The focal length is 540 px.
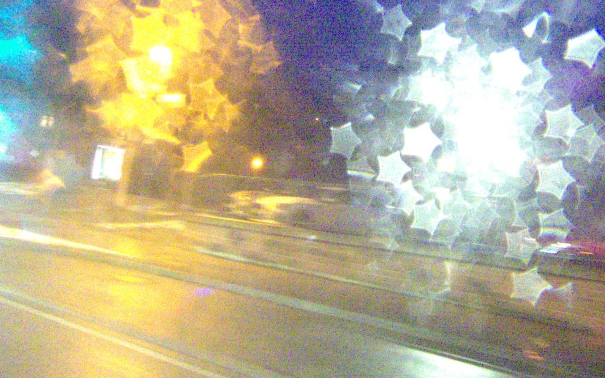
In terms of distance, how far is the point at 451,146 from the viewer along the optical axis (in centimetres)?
5302

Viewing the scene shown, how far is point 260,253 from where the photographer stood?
1234 cm

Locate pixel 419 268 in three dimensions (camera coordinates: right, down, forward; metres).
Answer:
(2.24, 1.46, 10.12)

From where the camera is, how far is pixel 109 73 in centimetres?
1756

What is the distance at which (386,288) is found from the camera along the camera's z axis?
10.4 meters

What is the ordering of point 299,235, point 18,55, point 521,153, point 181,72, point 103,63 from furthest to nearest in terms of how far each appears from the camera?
1. point 521,153
2. point 181,72
3. point 103,63
4. point 18,55
5. point 299,235

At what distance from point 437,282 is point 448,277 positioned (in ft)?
0.77

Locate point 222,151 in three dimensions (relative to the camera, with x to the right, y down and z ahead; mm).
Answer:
(-3430, -1543, 24136)

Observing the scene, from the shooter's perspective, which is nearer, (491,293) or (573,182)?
(491,293)

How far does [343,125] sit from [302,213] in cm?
3761

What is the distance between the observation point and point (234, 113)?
72.6ft

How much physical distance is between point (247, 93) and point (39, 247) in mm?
13314

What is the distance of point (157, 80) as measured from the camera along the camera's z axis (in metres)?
19.0

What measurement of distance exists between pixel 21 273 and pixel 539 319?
8254 mm

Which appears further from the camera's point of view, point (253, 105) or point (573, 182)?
point (573, 182)

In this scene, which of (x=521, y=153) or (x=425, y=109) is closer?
(x=425, y=109)

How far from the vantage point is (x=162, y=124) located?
15.7 metres

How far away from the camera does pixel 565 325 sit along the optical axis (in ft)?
27.7

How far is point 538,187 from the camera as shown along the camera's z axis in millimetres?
49368

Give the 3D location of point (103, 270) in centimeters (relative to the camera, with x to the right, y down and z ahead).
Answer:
(-353, 141, 996)

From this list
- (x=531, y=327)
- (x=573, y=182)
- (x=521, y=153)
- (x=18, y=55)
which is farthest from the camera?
(x=521, y=153)

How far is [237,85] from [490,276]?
15935 mm

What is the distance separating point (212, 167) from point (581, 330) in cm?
954
